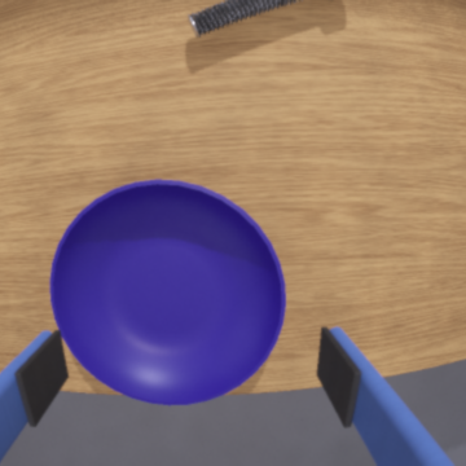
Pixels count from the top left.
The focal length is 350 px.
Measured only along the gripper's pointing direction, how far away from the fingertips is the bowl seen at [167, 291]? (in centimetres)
14 centimetres along the approach axis.
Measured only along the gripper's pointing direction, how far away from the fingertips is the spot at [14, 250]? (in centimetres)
14 centimetres along the approach axis.
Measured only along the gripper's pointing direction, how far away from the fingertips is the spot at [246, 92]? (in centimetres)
14 centimetres along the approach axis.
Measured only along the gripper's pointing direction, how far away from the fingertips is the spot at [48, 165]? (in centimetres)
14 centimetres along the approach axis.
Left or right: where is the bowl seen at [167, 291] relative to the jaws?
Left.
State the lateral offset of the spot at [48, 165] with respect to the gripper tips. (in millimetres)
Just about 118 millimetres left.
